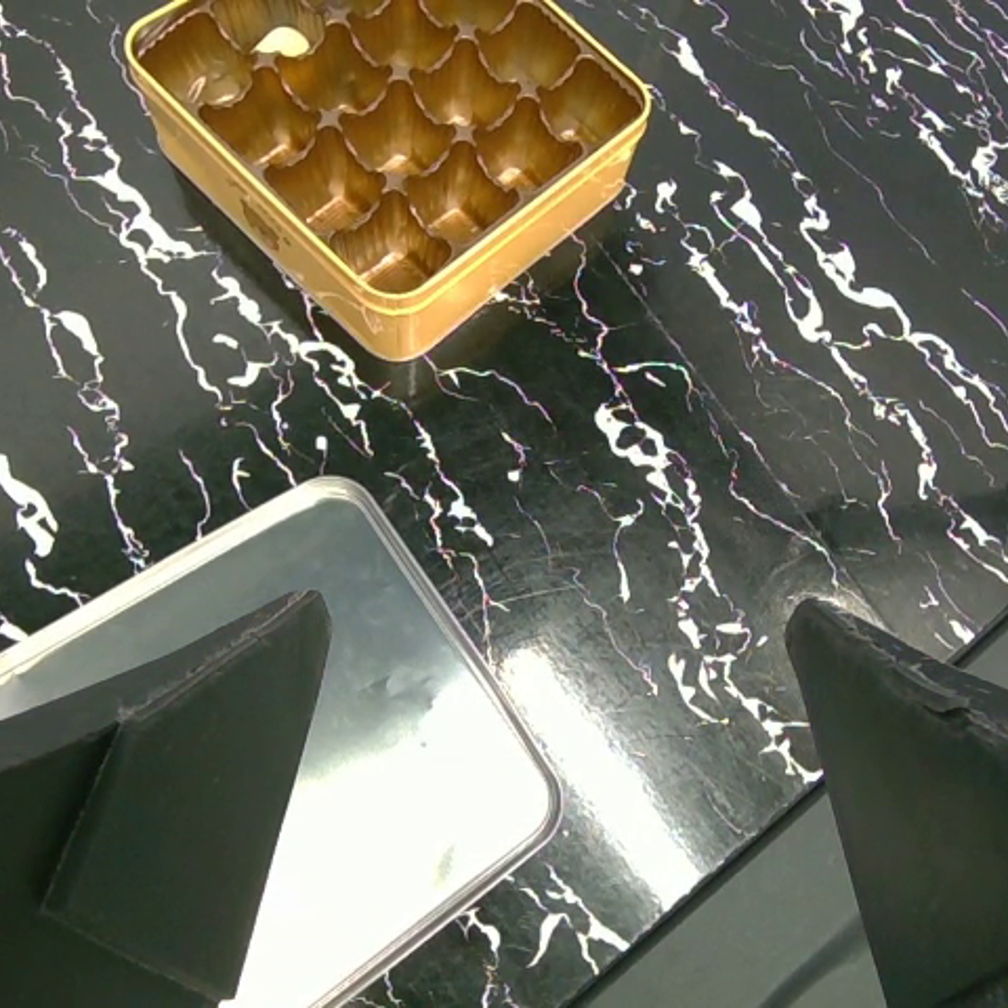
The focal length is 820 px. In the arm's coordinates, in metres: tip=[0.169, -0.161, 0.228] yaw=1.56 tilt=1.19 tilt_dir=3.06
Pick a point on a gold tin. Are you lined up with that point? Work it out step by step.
Gold tin: at (406, 148)
Spot straight below the gripper: (471, 711)
Error right in the image ≈ -0.047 m
Error up in the image ≈ 0.266 m
Image right, in the arm's axes = (cos(yaw), sin(yaw)) = (cos(1.56), sin(1.56)) = (0.011, 1.000)
Image up, in the arm's axes = (-sin(yaw), cos(yaw)) = (-1.000, 0.011)
Move = error right · image right + error up · image up = -0.047 · (0.011, 1.000) + 0.266 · (-1.000, 0.011) = (-0.267, -0.044) m
Target = tip + move = (0.169, -0.161) + (-0.267, -0.044) = (-0.098, -0.205) m
Distance to move = √((-0.267)² + (-0.044)²) = 0.271 m
Lined up (within 0.02 m)? 0.271 ≥ 0.02, so no
